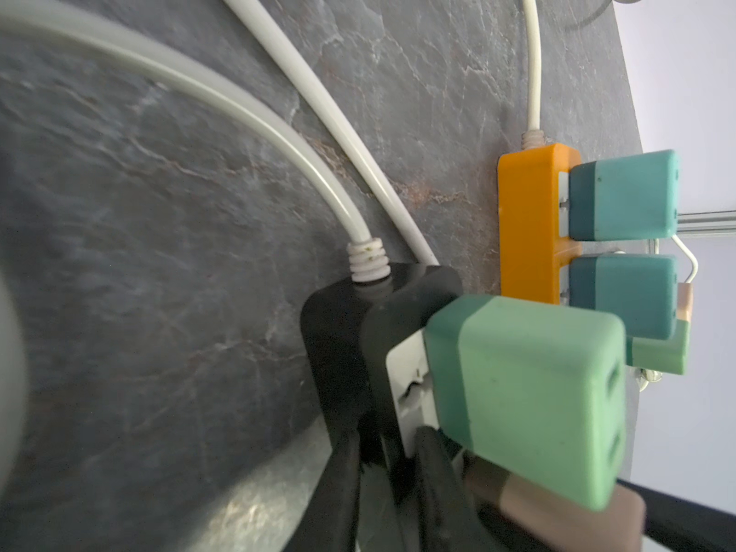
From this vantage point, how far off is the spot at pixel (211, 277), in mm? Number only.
86
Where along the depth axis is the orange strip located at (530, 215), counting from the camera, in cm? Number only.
17.1
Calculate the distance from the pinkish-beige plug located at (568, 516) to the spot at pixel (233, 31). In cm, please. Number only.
15.5
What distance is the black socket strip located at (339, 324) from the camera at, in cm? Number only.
8.7
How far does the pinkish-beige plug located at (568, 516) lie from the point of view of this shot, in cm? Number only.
8.4
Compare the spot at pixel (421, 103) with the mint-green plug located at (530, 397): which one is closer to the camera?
mint-green plug located at (530, 397)
